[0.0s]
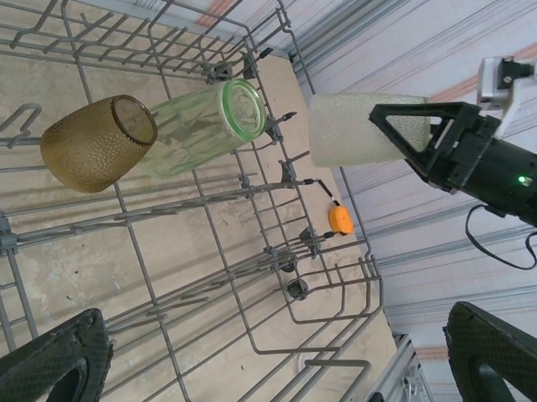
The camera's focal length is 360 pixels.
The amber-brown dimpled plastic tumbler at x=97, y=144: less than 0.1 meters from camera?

nope

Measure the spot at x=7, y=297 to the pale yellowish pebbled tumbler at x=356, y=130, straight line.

Estimated: 0.351 meters.

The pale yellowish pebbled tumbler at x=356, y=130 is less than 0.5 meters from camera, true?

yep

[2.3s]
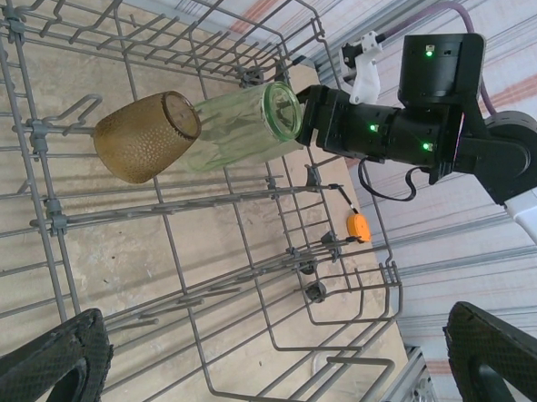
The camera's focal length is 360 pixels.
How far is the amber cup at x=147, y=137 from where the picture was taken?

0.311 meters, roughly.

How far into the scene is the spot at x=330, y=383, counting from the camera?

It's about 0.328 meters away.

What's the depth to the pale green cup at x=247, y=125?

I'd estimate 0.350 meters.

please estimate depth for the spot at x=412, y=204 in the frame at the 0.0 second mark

It's roughly 0.784 meters from the lens.

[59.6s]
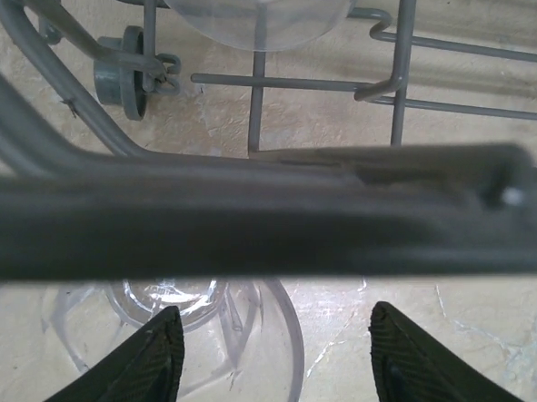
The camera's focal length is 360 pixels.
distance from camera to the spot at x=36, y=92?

The spot at x=36, y=92 sits about 0.154 meters away.

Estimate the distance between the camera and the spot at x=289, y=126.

Depth: 0.175 meters.

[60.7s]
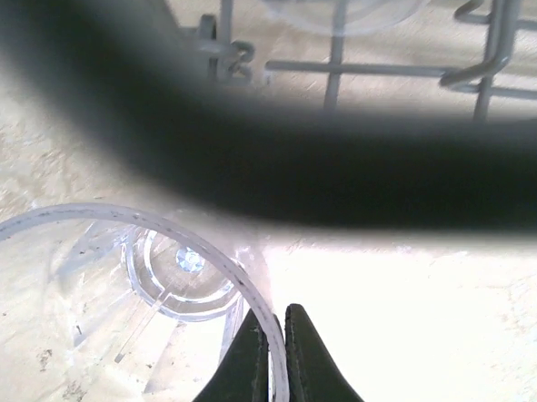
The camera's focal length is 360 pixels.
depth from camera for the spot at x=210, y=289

0.165 meters.

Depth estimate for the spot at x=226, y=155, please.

Estimated at 0.167 meters.

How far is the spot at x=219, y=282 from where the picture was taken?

Looks like 0.163 meters.

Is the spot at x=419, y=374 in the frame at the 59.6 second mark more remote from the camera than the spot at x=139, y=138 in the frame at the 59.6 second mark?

nope

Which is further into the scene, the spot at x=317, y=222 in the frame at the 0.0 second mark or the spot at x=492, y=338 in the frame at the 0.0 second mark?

It would be the spot at x=317, y=222 in the frame at the 0.0 second mark.

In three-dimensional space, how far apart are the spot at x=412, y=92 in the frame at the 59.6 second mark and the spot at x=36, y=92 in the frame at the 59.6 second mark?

~0.180 meters

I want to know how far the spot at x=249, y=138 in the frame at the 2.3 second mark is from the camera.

I'd say 0.357 meters.

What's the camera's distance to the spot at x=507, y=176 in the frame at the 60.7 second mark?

It's roughly 0.177 meters from the lens.

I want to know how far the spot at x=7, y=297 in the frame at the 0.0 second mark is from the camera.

0.307 meters from the camera.

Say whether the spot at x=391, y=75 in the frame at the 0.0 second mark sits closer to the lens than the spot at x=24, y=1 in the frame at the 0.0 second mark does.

nope

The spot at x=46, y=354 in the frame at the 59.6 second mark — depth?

Around 0.168 meters.

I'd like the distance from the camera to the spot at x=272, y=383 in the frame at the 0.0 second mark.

Somewhere near 0.487 meters.

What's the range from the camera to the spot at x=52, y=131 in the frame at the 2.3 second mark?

The spot at x=52, y=131 in the frame at the 2.3 second mark sits about 0.329 meters away.

